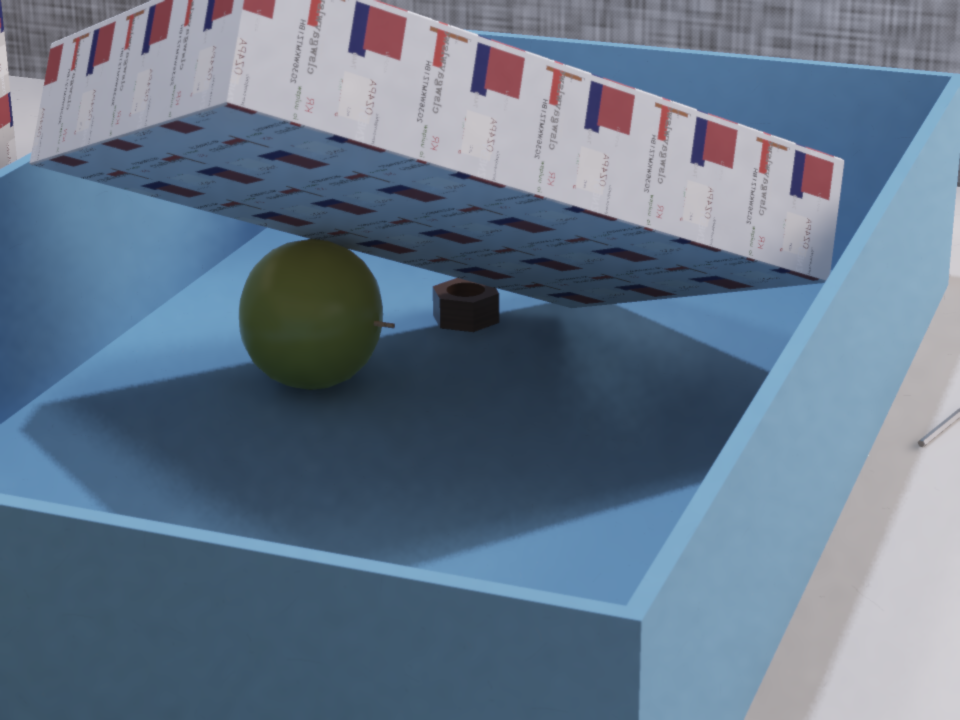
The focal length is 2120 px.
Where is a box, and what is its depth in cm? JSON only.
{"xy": [434, 151], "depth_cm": 84.4}
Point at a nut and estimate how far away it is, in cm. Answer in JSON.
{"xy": [465, 305], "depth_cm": 110.1}
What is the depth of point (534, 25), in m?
1.472
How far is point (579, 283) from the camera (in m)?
1.049
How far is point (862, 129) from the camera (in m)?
1.147
